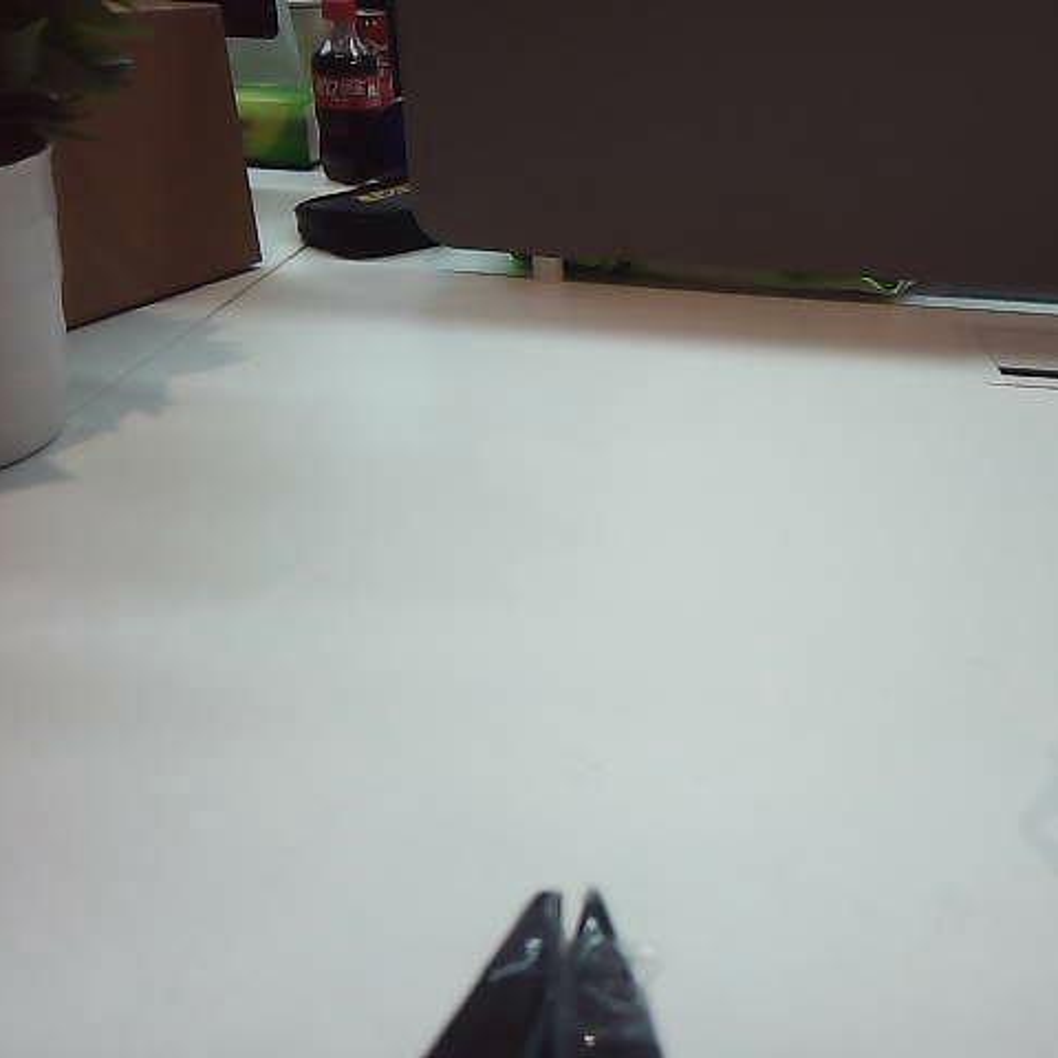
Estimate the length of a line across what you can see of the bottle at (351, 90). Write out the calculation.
Actual size ≈ 6.5 cm
Endpoints: (316, 94), (384, 87)
Apparent size = sqrt((384 - 316)^2 + (94 - 87)^2) = 68 px
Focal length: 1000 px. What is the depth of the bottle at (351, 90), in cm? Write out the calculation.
Distance from the camera = focal length * actual size / apparent size = 1000 * 6.5 / 68 = 95.6 cm
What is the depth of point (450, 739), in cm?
33.2
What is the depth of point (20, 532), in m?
0.427
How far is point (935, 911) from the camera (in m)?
0.282
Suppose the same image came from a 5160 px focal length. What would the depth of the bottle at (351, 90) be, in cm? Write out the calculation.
Distance from the camera = focal length * actual size / apparent size = 5160 * 6.5 / 68 = 493.2 cm
